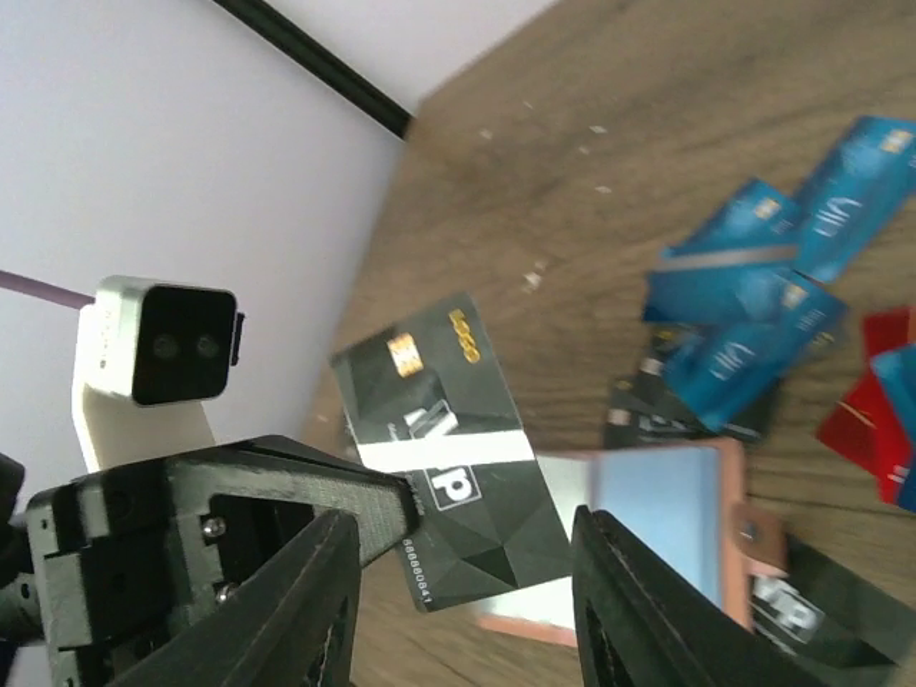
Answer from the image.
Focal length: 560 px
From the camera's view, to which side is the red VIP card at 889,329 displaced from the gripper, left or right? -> Right
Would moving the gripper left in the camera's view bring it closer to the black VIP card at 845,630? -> No
